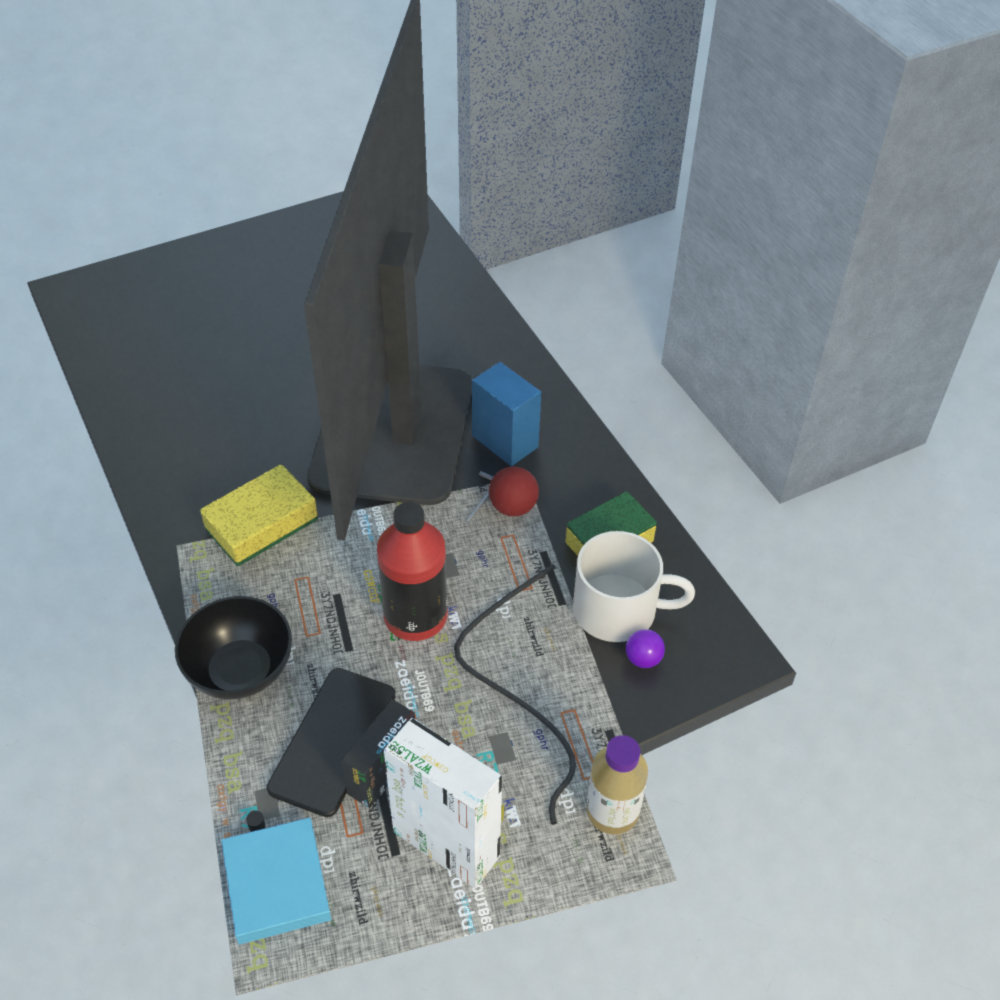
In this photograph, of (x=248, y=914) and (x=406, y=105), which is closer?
(x=248, y=914)

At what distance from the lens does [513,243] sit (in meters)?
3.054

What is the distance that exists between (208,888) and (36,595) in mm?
721

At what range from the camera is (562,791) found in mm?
1212

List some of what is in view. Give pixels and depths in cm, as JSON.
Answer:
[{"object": "box", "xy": [444, 801], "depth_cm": 105.6}]

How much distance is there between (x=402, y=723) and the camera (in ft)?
3.876

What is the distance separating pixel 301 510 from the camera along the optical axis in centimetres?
139.5

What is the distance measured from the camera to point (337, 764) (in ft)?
4.007

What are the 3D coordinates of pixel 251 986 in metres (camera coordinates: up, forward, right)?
(-0.423, 1.092, -0.216)

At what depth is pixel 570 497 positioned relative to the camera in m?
1.458

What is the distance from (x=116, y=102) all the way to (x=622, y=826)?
299.1 cm

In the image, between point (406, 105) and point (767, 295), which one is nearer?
point (406, 105)

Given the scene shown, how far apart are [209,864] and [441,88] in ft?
7.708

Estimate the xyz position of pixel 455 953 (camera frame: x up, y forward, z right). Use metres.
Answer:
(-0.722, 2.000, -0.071)

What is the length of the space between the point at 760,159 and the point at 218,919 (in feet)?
5.233

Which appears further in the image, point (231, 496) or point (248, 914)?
point (231, 496)

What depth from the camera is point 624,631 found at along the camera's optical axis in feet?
4.305

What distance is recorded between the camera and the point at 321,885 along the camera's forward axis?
3.708 feet
